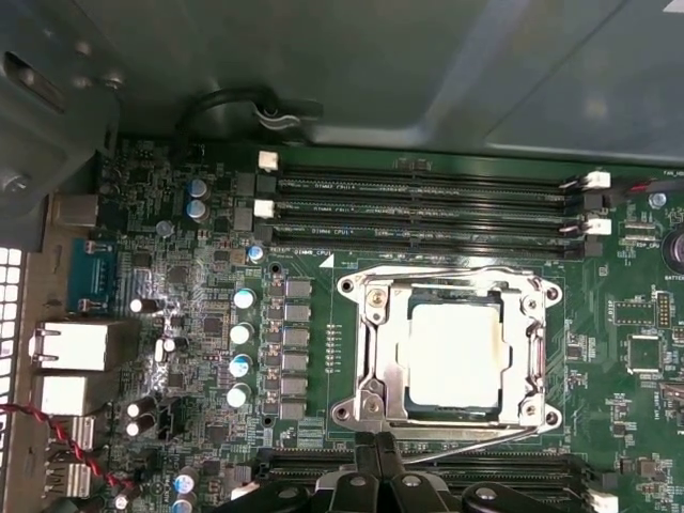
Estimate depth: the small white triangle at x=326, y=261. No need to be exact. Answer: 19 centimetres.
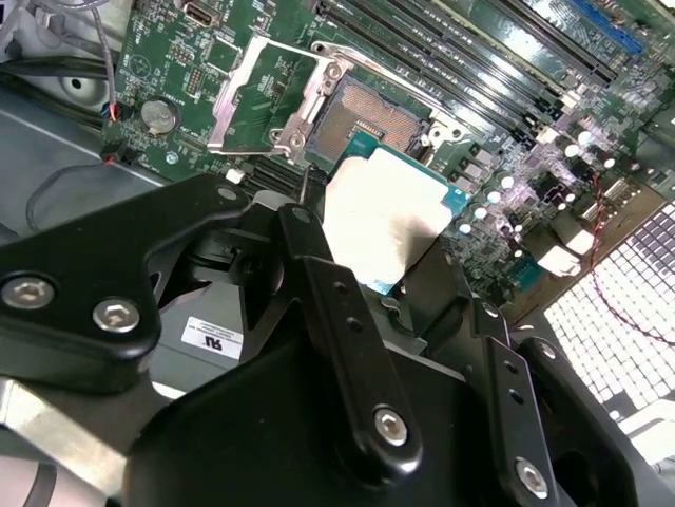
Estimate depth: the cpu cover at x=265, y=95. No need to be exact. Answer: 24 centimetres.
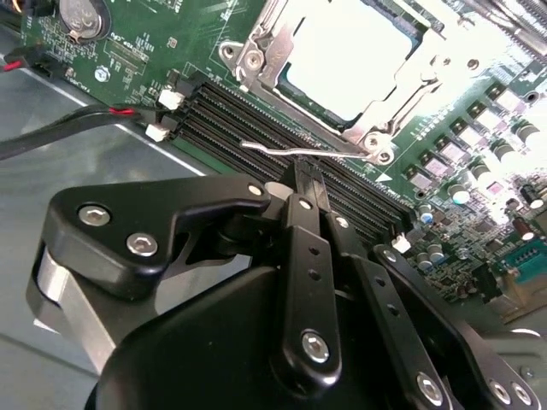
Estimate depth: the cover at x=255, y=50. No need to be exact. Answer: 15 centimetres.
